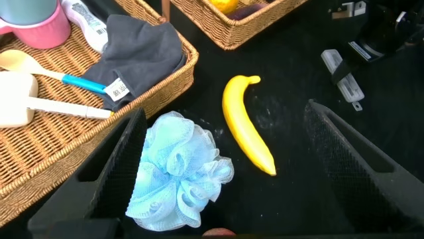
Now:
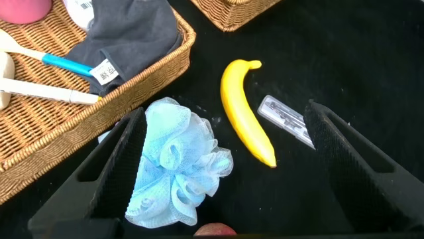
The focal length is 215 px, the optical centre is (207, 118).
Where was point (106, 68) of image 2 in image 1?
[119, 86]
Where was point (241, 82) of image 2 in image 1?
[241, 96]
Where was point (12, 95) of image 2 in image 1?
[35, 111]
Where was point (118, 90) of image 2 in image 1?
[129, 106]
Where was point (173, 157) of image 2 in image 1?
[179, 164]
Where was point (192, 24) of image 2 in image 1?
[195, 45]
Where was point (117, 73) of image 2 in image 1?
[128, 90]
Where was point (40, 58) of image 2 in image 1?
[60, 79]
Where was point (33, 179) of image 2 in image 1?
[52, 187]
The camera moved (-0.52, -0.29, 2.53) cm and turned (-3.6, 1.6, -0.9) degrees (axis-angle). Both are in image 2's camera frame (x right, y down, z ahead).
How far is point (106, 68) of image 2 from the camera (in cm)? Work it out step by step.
Same point in image 1: (119, 86)
Lens distortion: small
Without the rotation = (119, 86) rotated by (3.6, -1.6, 0.9) degrees = (111, 70)
Shift in x = 111 − 106 = 5 px, too small to triangulate
Depth by eye ≈ 28.5 cm
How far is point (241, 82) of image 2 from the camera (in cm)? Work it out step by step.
Same point in image 1: (241, 96)
Lens distortion: small
Without the rotation = (241, 96) rotated by (3.6, -1.6, 0.9) degrees = (236, 83)
Shift in x = 236 − 241 = -5 px, too small to triangulate
Depth by eye ≈ 34.3 cm
